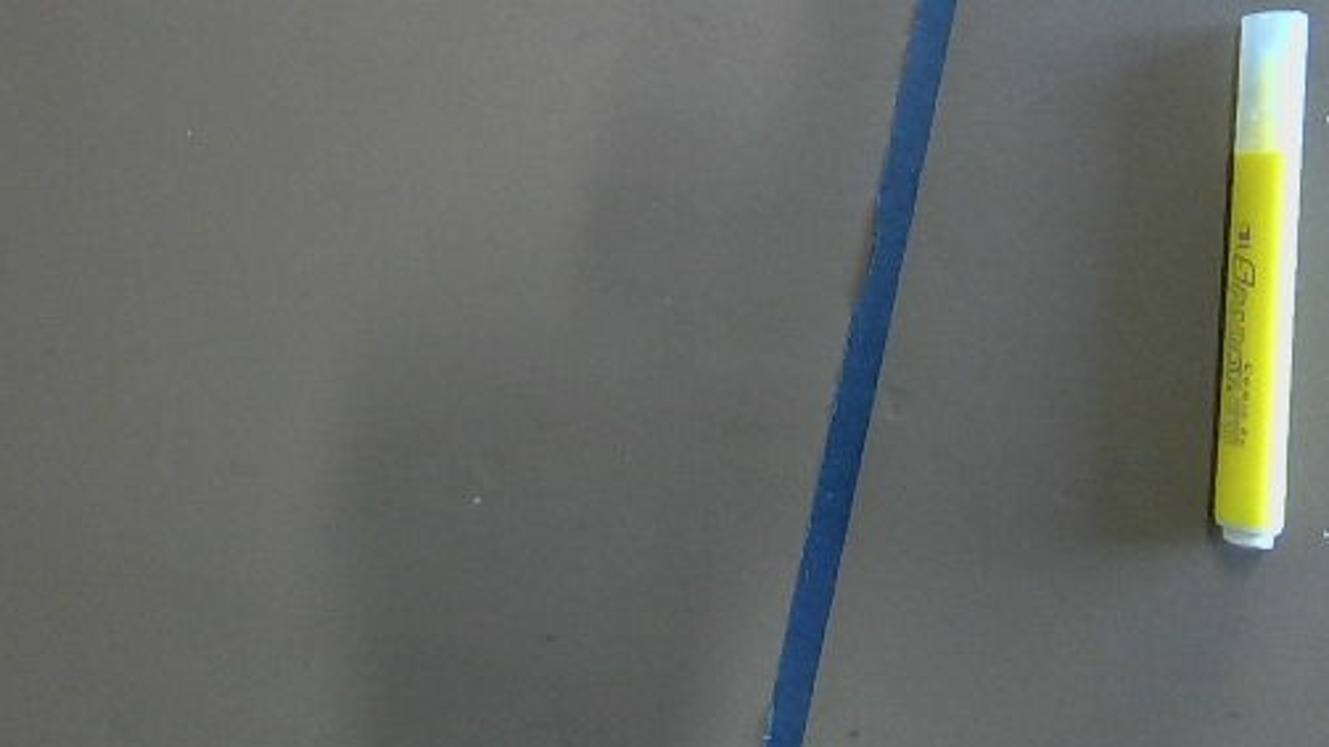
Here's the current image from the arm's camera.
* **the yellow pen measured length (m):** 0.133
